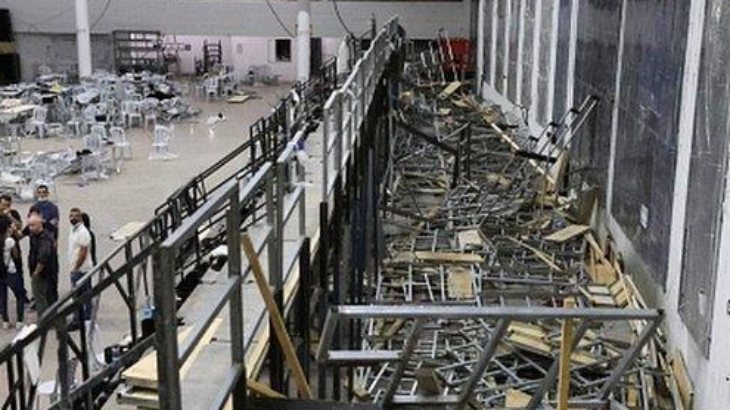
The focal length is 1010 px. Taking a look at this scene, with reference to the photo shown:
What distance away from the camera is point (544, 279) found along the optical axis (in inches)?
447

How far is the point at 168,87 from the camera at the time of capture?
3300 centimetres

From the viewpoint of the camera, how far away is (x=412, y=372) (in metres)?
8.74

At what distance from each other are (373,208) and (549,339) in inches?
121

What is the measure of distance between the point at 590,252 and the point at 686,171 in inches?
144

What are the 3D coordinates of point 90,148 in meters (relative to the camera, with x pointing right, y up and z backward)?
(-6.37, 1.31, -23.41)

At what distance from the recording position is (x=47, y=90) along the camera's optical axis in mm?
31627

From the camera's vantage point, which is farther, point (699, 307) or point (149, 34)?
point (149, 34)

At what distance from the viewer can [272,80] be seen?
39.9 m

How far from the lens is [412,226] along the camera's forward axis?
46.7ft

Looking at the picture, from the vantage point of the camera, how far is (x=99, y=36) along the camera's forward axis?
1532 inches

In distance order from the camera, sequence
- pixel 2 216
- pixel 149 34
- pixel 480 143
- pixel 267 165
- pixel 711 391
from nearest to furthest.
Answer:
pixel 267 165 < pixel 711 391 < pixel 2 216 < pixel 480 143 < pixel 149 34

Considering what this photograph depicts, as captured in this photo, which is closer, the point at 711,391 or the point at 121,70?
the point at 711,391

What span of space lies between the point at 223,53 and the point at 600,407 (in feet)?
121

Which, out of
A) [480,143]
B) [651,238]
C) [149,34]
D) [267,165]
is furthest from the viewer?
[149,34]

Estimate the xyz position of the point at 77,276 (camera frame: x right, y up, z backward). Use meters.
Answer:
(-3.57, -0.89, -12.40)

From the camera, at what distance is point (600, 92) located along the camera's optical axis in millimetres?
13754

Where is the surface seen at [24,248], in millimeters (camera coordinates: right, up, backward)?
(-4926, -632, -14475)

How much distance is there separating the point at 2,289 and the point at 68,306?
8.98 m

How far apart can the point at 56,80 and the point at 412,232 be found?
2378 centimetres

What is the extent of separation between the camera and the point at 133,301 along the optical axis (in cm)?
758

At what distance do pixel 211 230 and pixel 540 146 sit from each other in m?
7.49

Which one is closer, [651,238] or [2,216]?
[651,238]
